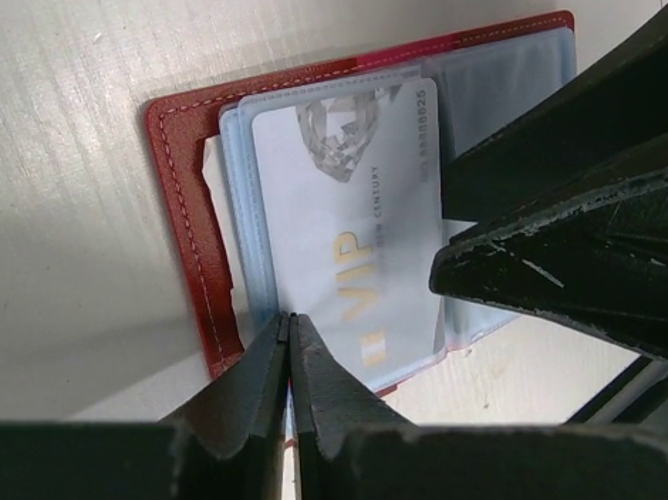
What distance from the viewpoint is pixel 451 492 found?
3.1cm

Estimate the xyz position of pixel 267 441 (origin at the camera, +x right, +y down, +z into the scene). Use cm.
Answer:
(-0.9, 2.5, 7.2)

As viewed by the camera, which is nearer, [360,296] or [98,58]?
[98,58]

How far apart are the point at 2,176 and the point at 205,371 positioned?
6.7cm

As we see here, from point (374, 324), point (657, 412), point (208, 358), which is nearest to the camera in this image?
point (208, 358)

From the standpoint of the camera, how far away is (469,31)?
17.8 centimetres

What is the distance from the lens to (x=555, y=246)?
126 mm

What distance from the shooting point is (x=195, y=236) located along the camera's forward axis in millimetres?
132

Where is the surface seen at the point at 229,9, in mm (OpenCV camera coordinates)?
(-25, -57, 130)

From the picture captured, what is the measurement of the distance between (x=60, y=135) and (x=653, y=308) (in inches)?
5.36

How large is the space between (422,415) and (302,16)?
13.7cm

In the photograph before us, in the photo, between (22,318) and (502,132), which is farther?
(502,132)

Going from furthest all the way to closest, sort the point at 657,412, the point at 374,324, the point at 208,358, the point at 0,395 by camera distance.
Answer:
the point at 657,412 > the point at 374,324 > the point at 208,358 > the point at 0,395

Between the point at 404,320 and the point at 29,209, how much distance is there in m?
0.106

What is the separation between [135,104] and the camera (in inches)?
4.76

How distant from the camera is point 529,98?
0.610 ft

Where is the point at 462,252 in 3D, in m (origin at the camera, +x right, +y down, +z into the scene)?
(0.029, 0.001, 0.131)

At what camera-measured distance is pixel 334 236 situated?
0.148m

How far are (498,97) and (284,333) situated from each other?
103 mm

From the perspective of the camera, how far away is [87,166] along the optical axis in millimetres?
117

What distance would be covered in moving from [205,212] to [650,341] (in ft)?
0.348

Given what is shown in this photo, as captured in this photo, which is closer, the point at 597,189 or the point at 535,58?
the point at 597,189

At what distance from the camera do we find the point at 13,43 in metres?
0.105
